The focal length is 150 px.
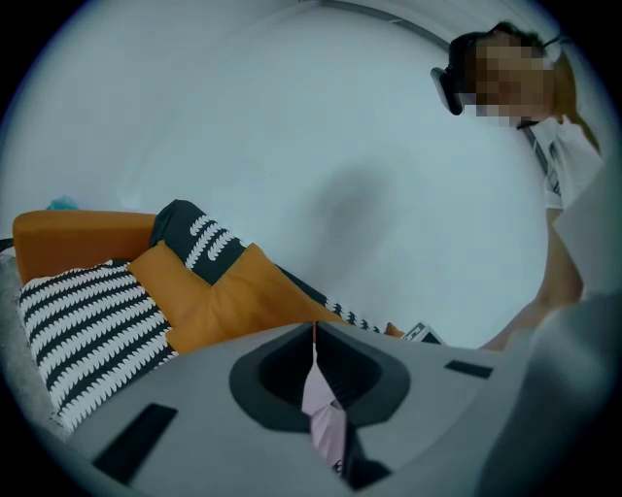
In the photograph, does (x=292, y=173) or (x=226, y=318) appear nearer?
(x=226, y=318)

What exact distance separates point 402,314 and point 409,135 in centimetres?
77.8

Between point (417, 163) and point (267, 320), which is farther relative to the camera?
point (417, 163)

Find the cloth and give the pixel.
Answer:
(327, 420)

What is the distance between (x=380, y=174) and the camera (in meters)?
0.491

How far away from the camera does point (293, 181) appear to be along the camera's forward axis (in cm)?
50.2

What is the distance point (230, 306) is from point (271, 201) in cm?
37.2

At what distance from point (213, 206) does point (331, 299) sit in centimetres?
59.9

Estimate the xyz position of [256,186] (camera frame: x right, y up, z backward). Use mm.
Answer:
(-208, 232, -506)

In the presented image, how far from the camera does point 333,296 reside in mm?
541

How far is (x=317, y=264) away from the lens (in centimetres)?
53.0

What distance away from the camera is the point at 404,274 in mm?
527

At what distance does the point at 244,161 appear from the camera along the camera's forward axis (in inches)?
19.45

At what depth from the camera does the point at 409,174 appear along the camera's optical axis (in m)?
0.486

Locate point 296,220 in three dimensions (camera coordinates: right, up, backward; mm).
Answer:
(-53, 100, -516)

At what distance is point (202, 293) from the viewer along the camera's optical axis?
35.0cm
